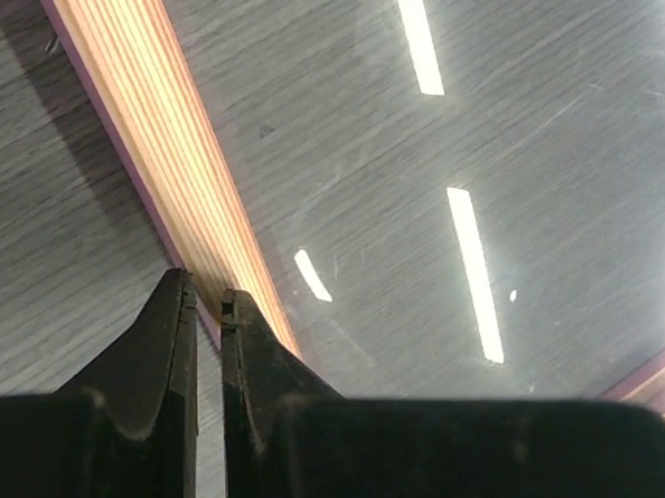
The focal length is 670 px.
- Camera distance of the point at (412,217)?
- 20.1 centimeters.
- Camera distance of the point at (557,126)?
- 21.7 centimeters.
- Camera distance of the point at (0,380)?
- 15.1 centimeters.
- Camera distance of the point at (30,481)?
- 3.7 centimeters.
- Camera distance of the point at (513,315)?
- 25.8 centimeters.
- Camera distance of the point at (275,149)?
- 16.3 centimeters.
